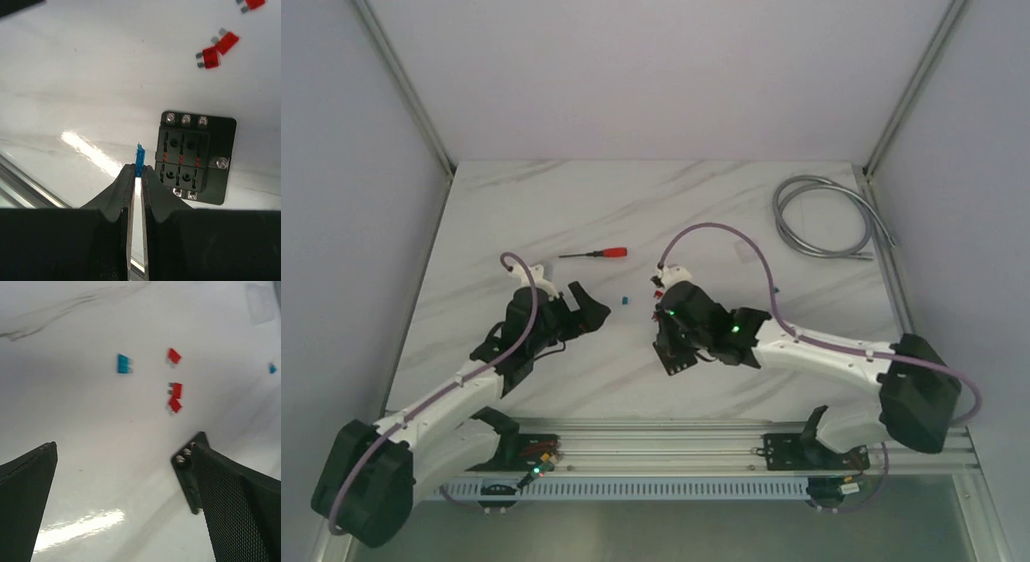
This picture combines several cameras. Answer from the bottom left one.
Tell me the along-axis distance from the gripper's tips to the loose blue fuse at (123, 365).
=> around 4.6 in
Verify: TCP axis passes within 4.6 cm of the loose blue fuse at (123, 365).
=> yep
